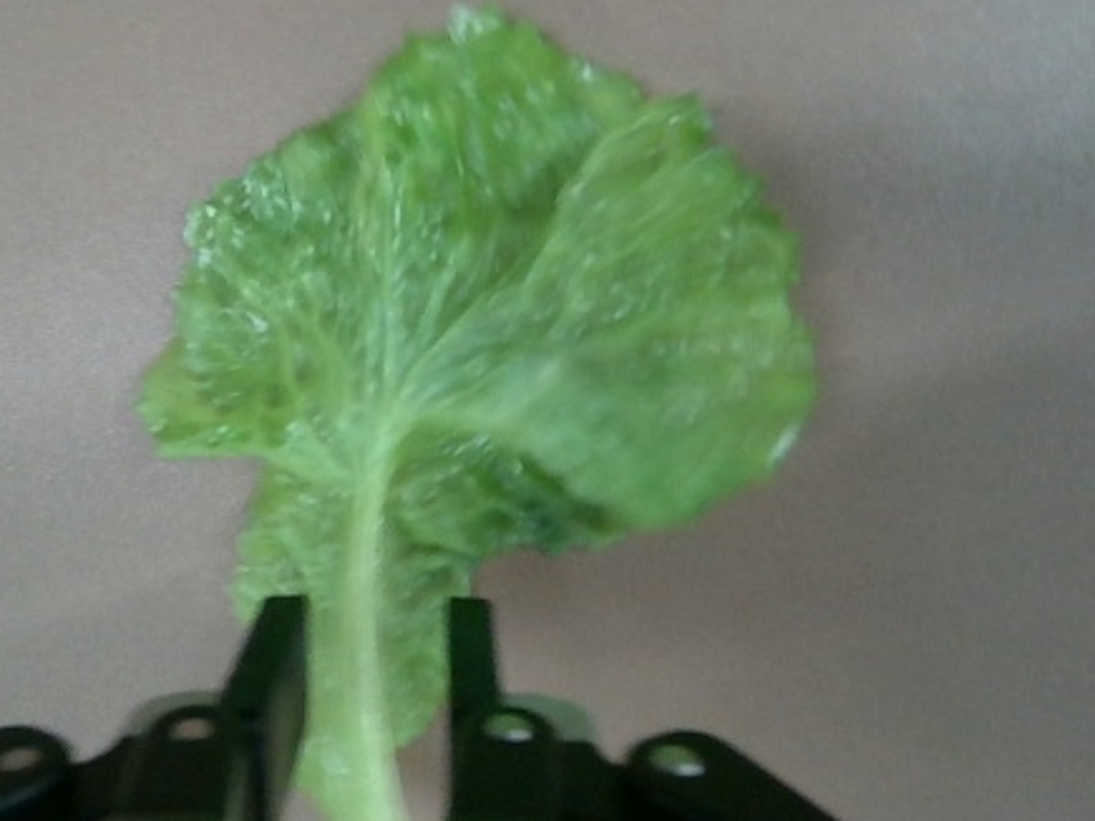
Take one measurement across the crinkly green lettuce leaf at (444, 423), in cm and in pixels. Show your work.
Actual size ≈ 11.1 cm
Endpoints: (193, 209), (588, 545)
Size in pixels = √((588 - 193)² + (545 - 209)²) = 519 px
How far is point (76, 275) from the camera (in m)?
0.22
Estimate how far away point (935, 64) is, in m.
0.20
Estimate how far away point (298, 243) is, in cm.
20.6
